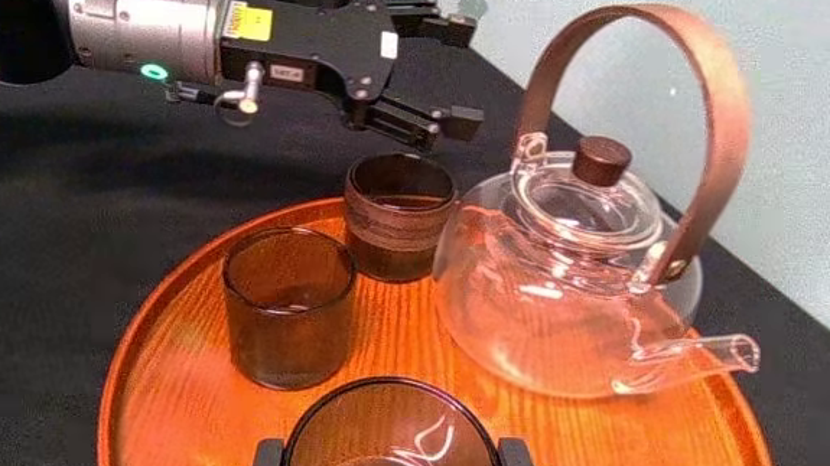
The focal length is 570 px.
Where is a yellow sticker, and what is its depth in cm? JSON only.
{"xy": [257, 23], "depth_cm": 32.3}
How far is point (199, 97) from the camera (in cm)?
37.3
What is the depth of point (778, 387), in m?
0.335
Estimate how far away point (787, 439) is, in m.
0.306
